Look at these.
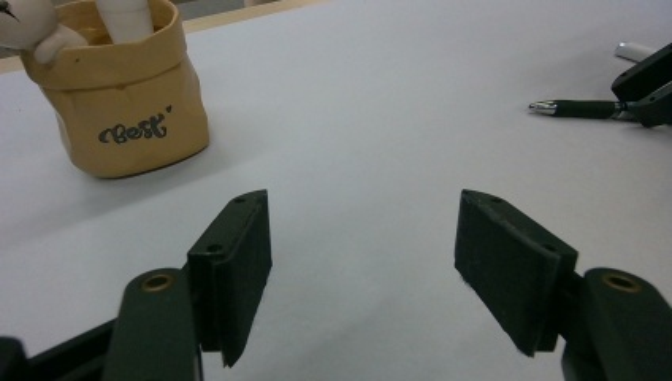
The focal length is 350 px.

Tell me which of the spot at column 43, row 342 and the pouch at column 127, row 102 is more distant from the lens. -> The pouch at column 127, row 102
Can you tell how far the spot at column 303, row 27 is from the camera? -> 14.3 inches
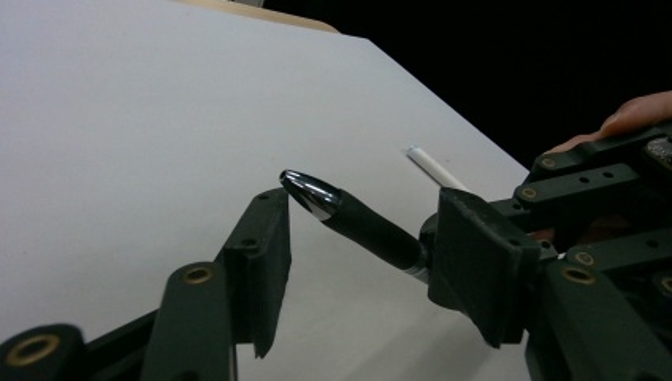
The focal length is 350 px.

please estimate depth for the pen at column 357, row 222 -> 3.9 inches
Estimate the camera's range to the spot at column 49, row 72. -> 8.2 inches
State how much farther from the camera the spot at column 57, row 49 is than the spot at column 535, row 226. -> 3.3 inches
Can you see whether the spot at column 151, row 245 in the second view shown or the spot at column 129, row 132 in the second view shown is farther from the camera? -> The spot at column 129, row 132 in the second view shown
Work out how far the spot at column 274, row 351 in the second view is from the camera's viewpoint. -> 5.9 inches
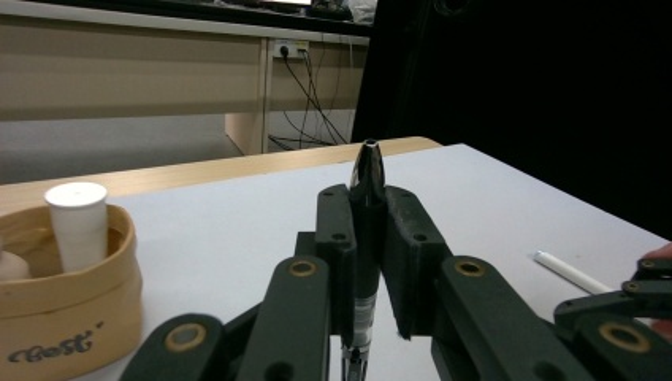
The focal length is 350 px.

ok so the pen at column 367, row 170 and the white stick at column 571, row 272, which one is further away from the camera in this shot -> The white stick
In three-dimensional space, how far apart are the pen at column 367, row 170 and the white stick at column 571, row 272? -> 12.9 inches
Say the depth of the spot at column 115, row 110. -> 55.4 inches
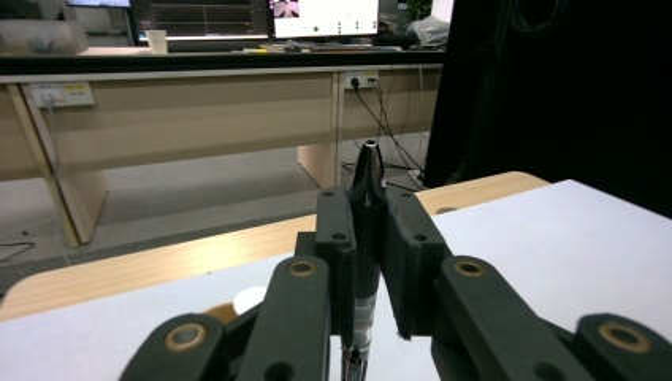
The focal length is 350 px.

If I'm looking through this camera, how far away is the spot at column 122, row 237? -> 62.9 inches
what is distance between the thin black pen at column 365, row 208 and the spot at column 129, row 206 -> 80.9 inches
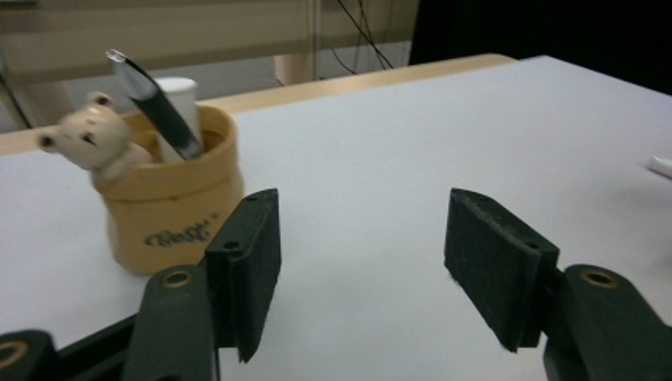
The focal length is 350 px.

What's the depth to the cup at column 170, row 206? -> 6.9 inches
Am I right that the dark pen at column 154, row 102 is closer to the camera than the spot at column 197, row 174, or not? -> Yes
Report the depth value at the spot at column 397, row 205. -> 10.7 inches
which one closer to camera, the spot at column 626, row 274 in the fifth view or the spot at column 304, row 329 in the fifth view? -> The spot at column 304, row 329 in the fifth view
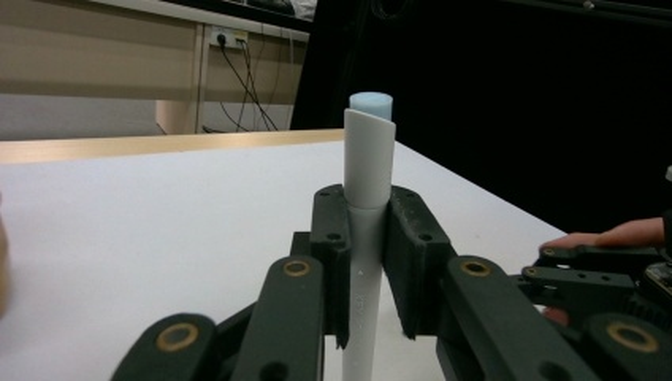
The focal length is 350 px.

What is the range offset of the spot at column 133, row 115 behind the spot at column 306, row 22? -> 34.2 inches
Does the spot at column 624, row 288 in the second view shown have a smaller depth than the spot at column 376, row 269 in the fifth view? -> Yes
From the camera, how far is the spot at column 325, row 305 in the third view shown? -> 2.4 inches
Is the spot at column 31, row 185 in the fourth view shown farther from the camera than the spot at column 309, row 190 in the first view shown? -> Yes
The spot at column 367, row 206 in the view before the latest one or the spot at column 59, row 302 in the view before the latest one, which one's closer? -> The spot at column 59, row 302 in the view before the latest one
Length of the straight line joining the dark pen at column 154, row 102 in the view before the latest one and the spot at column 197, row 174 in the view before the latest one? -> 1.6 inches
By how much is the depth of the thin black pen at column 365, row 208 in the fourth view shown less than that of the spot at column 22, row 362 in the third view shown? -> 2.7 inches
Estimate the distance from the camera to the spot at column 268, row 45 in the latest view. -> 63.7 inches
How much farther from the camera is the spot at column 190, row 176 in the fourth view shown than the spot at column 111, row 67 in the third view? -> 32.9 inches
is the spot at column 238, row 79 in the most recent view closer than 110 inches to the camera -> Yes
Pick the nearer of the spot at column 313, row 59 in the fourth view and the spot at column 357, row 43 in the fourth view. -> The spot at column 313, row 59 in the fourth view
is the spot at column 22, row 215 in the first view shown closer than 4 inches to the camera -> No
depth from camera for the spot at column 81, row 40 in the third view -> 48.8 inches
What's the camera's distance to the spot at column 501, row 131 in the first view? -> 9.6 inches
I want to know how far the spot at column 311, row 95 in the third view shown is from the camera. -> 68.1 inches
